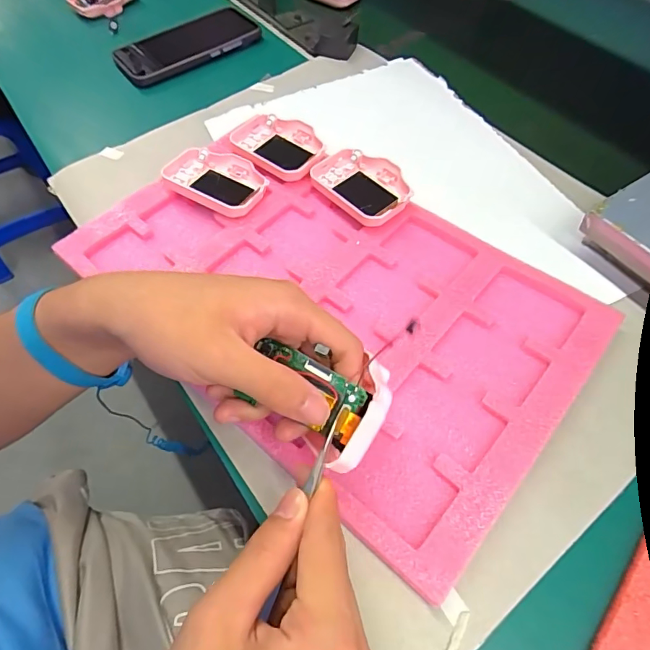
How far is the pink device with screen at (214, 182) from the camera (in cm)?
39.9
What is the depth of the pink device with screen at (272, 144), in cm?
42.1
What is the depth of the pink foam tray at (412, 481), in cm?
34.3
